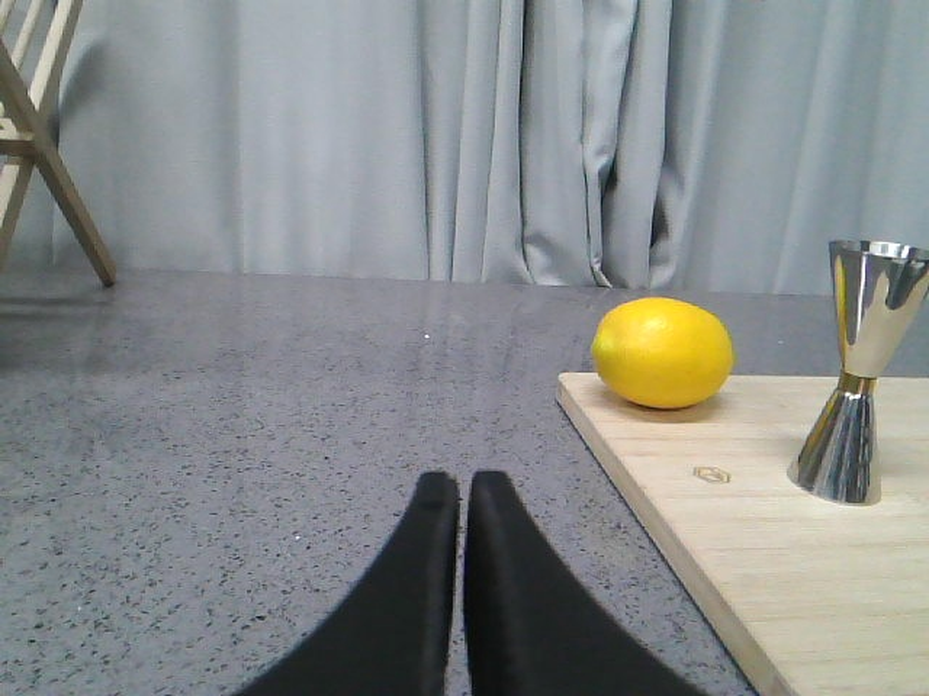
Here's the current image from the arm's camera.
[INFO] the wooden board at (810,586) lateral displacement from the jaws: 13 centimetres right
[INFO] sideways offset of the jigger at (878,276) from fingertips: 18 centimetres right
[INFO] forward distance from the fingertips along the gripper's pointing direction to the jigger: 19 centimetres
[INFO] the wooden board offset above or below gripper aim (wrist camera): 12 centimetres down
